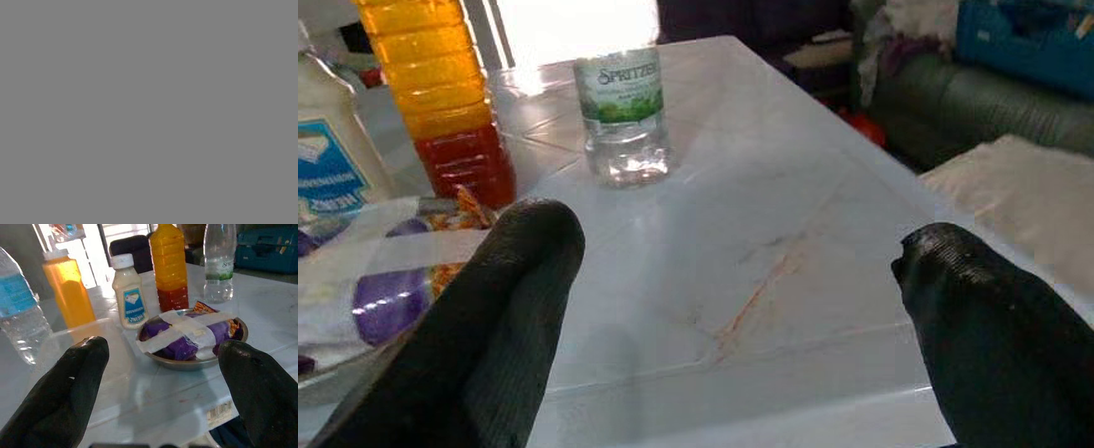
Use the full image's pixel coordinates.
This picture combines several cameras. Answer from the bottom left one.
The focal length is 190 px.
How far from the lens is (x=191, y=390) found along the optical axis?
0.218 m

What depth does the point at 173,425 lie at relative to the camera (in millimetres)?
190

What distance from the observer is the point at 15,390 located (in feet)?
0.901

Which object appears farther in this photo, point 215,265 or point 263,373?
point 215,265

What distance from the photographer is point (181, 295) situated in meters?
0.376

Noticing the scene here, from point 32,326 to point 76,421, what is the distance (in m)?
0.290

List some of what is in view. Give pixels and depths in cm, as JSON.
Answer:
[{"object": "taped purple packet", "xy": [186, 333], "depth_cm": 26.3}]

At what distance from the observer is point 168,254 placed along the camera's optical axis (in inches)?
13.32

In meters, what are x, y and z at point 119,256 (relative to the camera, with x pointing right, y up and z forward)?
(-0.052, 0.135, 0.321)

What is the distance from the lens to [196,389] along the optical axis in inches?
8.64

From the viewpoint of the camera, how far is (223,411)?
20.9 cm

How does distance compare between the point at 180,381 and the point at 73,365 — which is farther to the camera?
the point at 180,381

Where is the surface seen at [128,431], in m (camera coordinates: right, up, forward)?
(-0.022, -0.097, 0.188)

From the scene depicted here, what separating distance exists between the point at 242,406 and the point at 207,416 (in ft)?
0.463

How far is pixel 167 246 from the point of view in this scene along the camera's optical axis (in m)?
0.332

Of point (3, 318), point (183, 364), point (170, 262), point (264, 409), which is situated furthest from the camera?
point (170, 262)

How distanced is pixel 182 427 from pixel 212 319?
0.530ft

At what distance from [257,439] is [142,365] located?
0.693 feet
